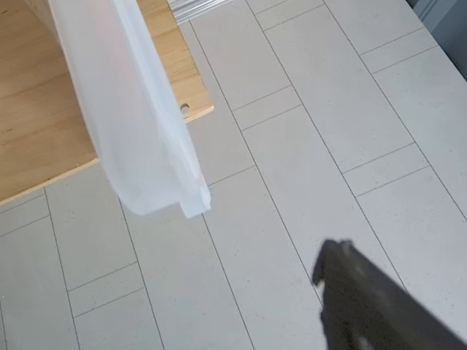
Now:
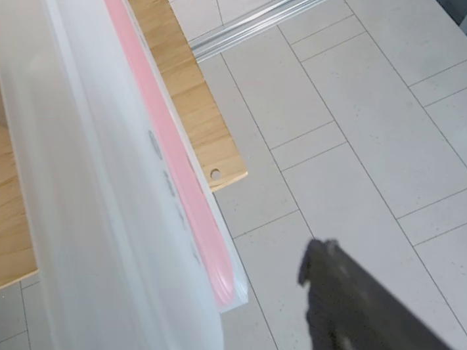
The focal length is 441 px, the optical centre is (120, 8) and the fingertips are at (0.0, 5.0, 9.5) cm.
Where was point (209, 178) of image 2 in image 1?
[181, 109]
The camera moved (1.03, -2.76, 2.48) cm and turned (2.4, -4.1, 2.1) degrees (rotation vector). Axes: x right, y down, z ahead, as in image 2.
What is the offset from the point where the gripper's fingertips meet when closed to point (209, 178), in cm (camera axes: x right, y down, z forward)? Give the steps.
Same point in image 1: (181, 109)
Lens distortion: small, but non-square pixels can throw off triangulation
Depth ≈ 32.9 cm
Right of the camera ≈ 6.7 cm
Down from the camera ≈ 11.8 cm
From the fingertips = (right, down, depth) − fingertips = (6.7, 11.8, 32.9) − (0.0, 5.0, 9.5) = (6.7, 6.8, 23.4) cm
Between the fingers? no
